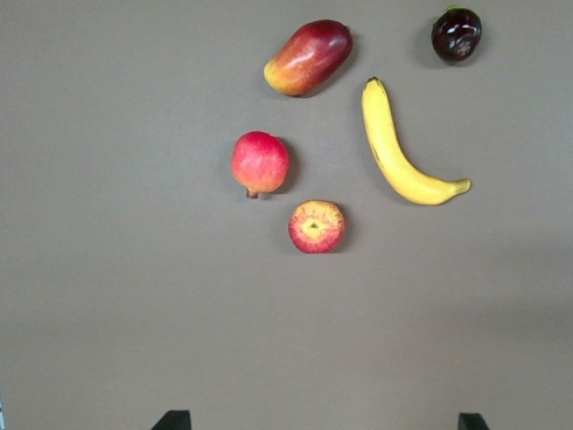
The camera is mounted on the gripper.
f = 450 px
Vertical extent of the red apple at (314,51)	5 cm
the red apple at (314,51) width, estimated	7 cm
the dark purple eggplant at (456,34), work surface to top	5 cm
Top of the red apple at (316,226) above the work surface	7 cm
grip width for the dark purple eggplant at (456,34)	6 cm
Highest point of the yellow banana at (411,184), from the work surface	4 cm
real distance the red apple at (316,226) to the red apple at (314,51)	22 cm
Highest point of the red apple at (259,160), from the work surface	7 cm
